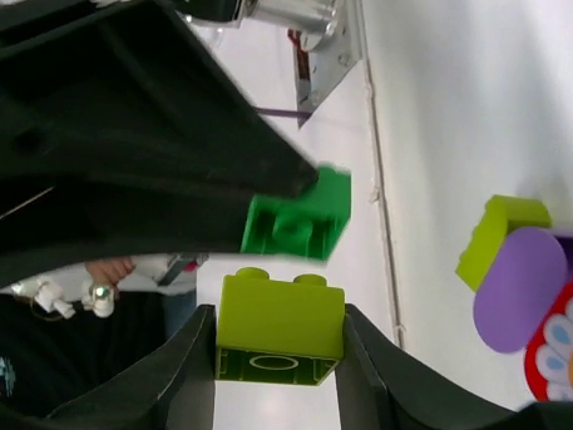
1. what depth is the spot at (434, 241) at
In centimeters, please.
Seen from the camera, the spot at (434, 241) lies at a depth of 32.6 cm.
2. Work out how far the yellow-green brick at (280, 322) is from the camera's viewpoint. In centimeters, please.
The range from the camera to the yellow-green brick at (280, 322) is 11.9 cm.
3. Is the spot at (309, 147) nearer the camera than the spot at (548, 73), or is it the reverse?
Between the spot at (309, 147) and the spot at (548, 73), the lens is nearest to the spot at (548, 73).
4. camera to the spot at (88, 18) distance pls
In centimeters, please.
The image puts the spot at (88, 18) at a depth of 15.2 cm.
